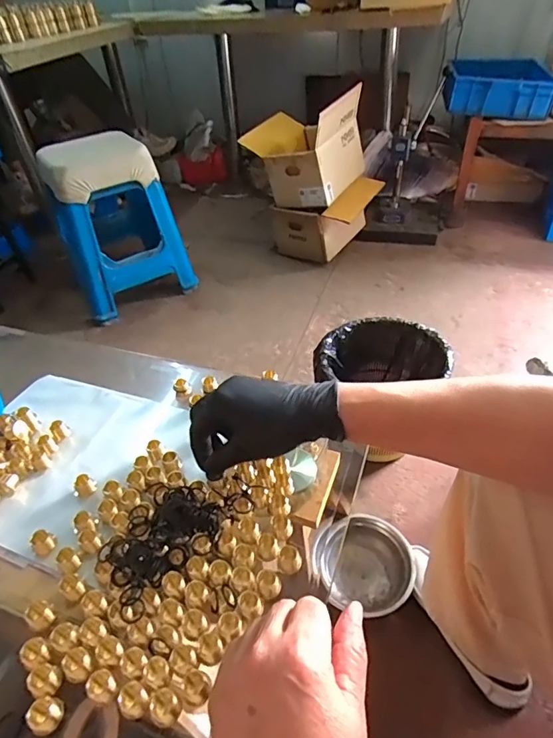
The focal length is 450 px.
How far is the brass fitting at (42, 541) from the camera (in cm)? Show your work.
Edges: (43, 529), (43, 557)
Actual size ≈ 2.6 cm
Size in pixels = 557 − 529 = 28 px
Distance from the camera = focal length × actual size ÷ size in pixels = 450 × 2.6 ÷ 28 = 41.8 cm
